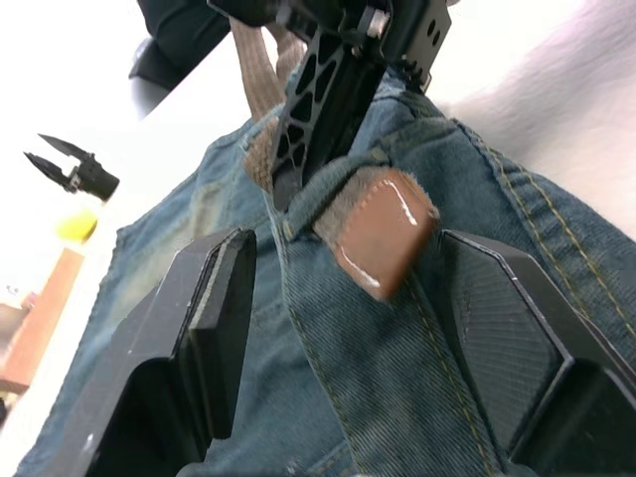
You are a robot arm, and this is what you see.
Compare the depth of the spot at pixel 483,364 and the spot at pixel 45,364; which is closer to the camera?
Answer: The spot at pixel 483,364.
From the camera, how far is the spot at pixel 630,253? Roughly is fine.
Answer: 10 cm.
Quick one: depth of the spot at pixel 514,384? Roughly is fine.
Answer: 7 cm.
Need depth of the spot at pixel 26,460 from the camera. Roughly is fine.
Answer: 32 cm.
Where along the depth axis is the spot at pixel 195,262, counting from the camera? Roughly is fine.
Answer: 7 cm.
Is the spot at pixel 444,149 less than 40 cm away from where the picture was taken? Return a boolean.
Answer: True
